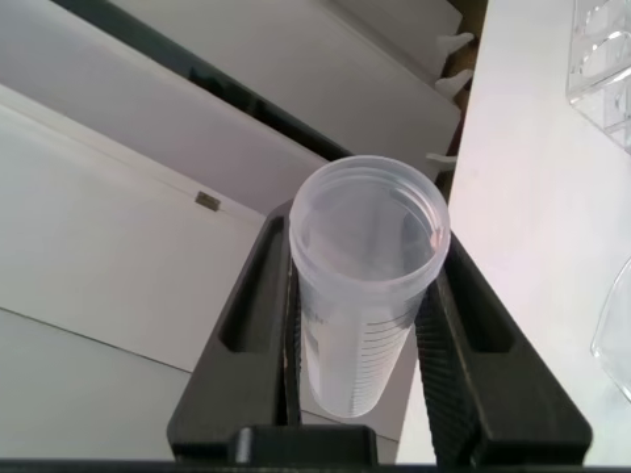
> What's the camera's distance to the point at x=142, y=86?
roughly 913 millimeters
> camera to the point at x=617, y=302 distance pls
roughly 150 millimeters
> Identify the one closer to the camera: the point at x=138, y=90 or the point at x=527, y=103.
the point at x=527, y=103
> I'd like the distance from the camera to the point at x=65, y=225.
roughly 767 millimeters
